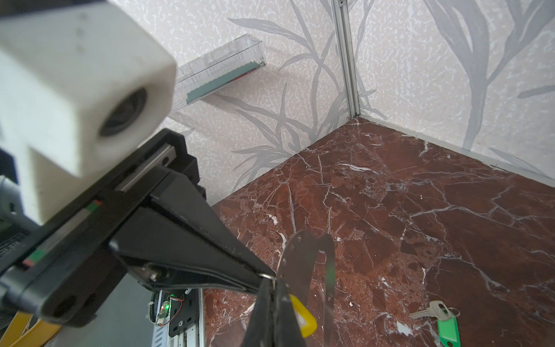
(1) Let me check the distance from the spot at x=477, y=58 to the spot at x=370, y=23. (in m)
Solution: Just about 0.290 m.
(2) Judging by depth only, is the spot at x=477, y=58 nearer to the viewer than the spot at x=370, y=23?
Solution: yes
(3) Give me the range from the camera to the spot at x=257, y=125. (in m)
Solution: 0.724 m.
(4) Measure the straight-line distance from the spot at x=242, y=32 to the spot at x=243, y=85. (in m)
Solution: Just about 0.137 m.
(5) Depth to the spot at x=356, y=108, please. (in m)
Solution: Roughly 0.795 m.
(6) Length of the straight line joining the spot at x=356, y=108 and the spot at x=257, y=125? (in m)
Solution: Roughly 0.415 m.
(7) what depth is the spot at x=242, y=32 at
(in m)
Solution: Approximately 0.584 m.
